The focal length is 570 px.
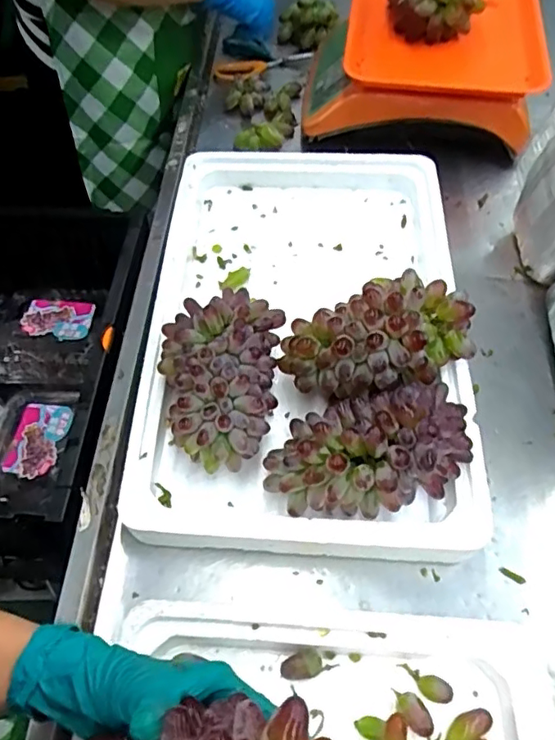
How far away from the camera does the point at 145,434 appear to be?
0.50 meters

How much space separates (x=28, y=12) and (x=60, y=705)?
0.88m

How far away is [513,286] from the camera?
26.52 inches

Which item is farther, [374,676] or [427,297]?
[427,297]

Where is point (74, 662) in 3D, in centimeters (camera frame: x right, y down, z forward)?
(-11.9, 17.0, 32.4)

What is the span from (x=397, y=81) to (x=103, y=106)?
0.42 m

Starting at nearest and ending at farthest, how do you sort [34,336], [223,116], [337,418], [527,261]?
[337,418], [527,261], [34,336], [223,116]

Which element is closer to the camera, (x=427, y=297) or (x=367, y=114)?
(x=427, y=297)

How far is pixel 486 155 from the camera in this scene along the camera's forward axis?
794 millimetres

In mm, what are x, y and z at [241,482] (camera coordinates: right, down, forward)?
(-34, 102, 513)

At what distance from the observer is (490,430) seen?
566 mm

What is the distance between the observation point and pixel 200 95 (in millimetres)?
850

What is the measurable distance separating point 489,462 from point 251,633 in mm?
273

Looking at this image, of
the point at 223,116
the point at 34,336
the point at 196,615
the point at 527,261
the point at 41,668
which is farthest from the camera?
the point at 223,116

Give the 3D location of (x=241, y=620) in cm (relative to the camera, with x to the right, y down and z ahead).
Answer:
(-2.8, 18.7, 42.3)

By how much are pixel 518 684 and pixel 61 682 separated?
307 millimetres

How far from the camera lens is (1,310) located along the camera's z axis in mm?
841

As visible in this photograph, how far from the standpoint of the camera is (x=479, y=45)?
2.470 ft

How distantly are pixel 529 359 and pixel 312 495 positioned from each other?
305 mm

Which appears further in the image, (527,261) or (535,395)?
(527,261)

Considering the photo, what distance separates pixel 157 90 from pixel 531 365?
0.65 metres

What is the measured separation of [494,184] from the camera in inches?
30.68

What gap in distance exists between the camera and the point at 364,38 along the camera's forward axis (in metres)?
0.73
